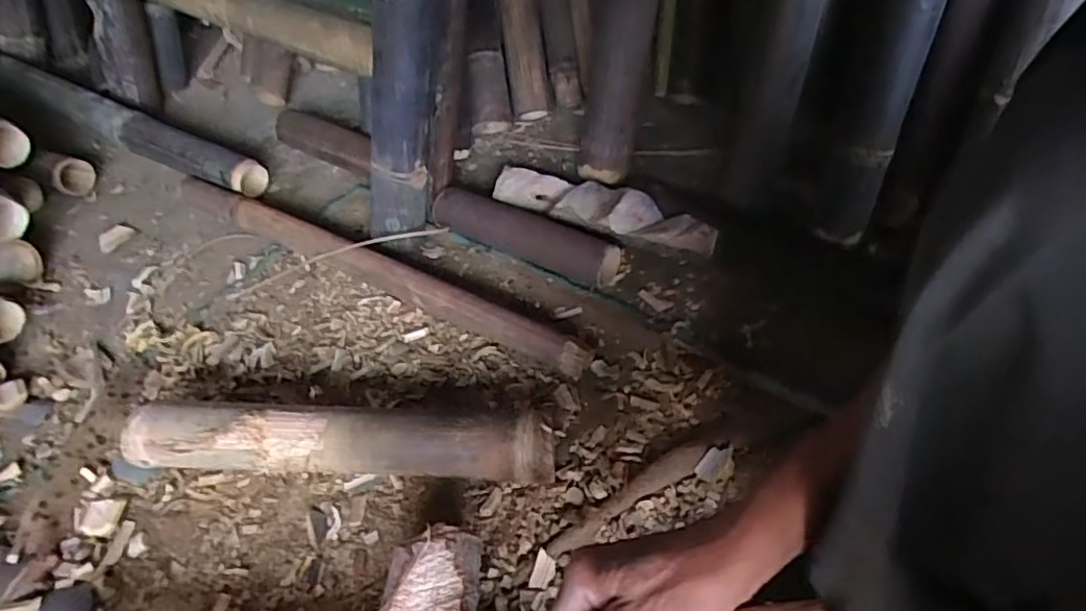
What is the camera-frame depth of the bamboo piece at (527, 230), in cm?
76.6
